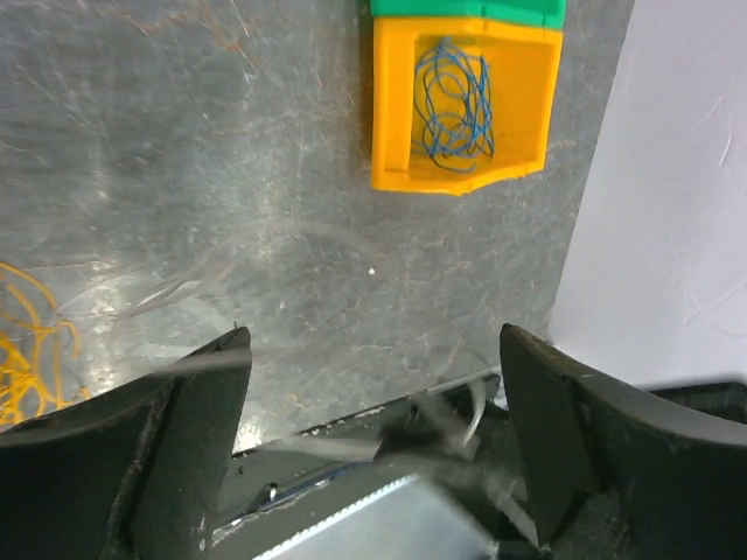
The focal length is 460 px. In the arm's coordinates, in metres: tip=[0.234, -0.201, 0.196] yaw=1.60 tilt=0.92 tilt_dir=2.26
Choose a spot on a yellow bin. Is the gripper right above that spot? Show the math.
Yellow bin: at (522, 55)
Where the gripper would land: (148, 237)
Offset right in the image ≈ 0.323 m
Offset up in the image ≈ 0.117 m
Image right, in the arm's axes = (cos(yaw), sin(yaw)) = (cos(1.60), sin(1.60)) = (-0.029, 1.000)
Image up, in the arm's axes = (-sin(yaw), cos(yaw)) = (-1.000, -0.029)
Move = offset right × image right + offset up × image up = 0.323 × (-0.029, 1.000) + 0.117 × (-1.000, -0.029) = (-0.126, 0.320) m
Goal = tip + move = (0.234, -0.201) + (-0.126, 0.320) = (0.108, 0.119) m
Distance to move = √((-0.126)² + 0.320²) = 0.344 m
Lined up (within 0.02 m)? 0.344 ≥ 0.02, so no
